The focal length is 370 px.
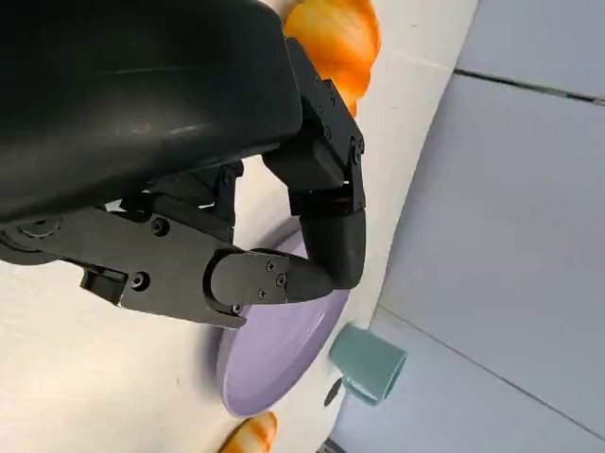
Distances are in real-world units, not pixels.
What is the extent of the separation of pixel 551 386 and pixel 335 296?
1.105ft

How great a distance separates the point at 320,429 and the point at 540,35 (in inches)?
28.05

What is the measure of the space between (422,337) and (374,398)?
0.480 feet

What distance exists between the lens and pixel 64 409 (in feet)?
0.63

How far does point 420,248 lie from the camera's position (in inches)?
22.78

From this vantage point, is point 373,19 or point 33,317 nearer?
point 33,317

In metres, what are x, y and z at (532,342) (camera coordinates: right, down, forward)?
(0.307, 0.157, 0.503)

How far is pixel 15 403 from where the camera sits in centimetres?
16.8

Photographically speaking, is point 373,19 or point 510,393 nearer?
point 373,19

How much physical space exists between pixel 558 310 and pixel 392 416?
35.7 centimetres

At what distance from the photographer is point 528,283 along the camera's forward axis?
1.614ft

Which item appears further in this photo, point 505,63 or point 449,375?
point 449,375

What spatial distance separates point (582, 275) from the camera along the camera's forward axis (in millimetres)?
452

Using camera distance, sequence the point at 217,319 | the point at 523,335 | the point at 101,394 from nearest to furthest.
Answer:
the point at 217,319, the point at 101,394, the point at 523,335

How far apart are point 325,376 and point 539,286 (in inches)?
13.08

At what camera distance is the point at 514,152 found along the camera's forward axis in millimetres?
473

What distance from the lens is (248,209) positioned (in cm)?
25.7

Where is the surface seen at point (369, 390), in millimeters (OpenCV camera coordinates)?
(84, 224, 510)

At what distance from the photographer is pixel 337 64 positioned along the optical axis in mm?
224

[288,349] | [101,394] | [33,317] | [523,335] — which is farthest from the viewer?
[523,335]

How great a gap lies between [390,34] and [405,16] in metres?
0.03

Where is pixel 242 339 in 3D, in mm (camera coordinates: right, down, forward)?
(-56, 96, 318)

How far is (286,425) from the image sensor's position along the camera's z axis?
0.52 metres
